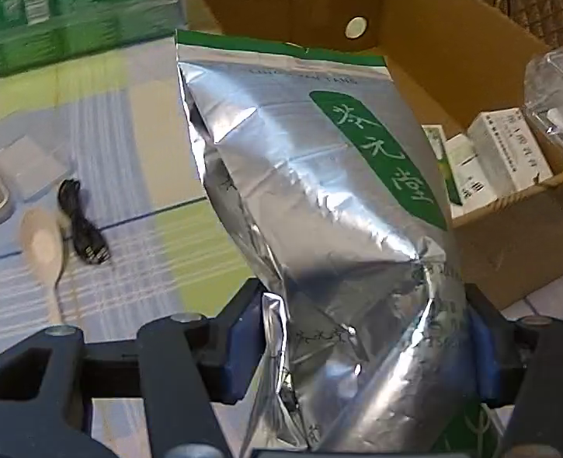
What's the range from the camera to the foil pouch at pixel (314, 187), in inches? Format: JSON
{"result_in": 5.2}
Looking at this photo, is point (79, 226) or point (296, 291) farther from where the picture was taken? Format: JSON
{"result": "point (79, 226)"}
Distance from camera to point (15, 319): does it exceed 6 inches? Format: JSON
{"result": true}
How far off is point (15, 319) from the foil pouch at pixel (314, 187), in inches? Format: JSON
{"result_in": 12.7}
